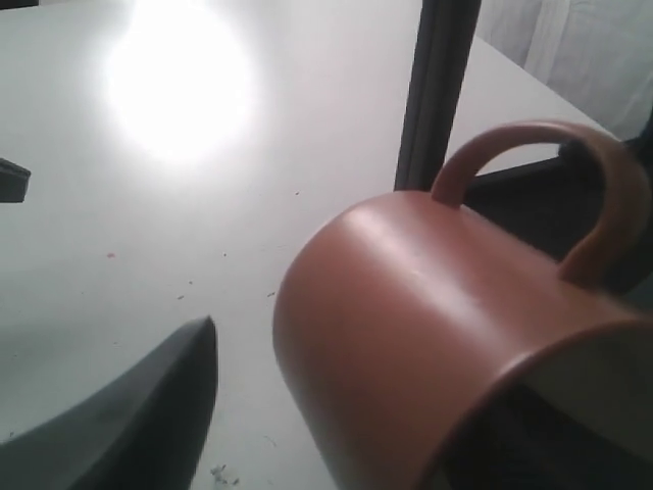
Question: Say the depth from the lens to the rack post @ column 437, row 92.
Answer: 7.8 inches

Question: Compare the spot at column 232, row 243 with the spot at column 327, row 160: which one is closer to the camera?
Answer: the spot at column 232, row 243

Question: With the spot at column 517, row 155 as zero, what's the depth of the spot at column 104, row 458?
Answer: -19.0 inches

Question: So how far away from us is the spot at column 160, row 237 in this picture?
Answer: 18.4 inches

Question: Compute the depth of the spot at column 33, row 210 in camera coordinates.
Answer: 19.6 inches

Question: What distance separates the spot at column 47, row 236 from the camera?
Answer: 18.6 inches

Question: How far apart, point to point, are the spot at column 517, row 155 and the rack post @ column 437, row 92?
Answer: 15.3 inches

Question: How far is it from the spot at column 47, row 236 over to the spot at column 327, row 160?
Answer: 11.1 inches

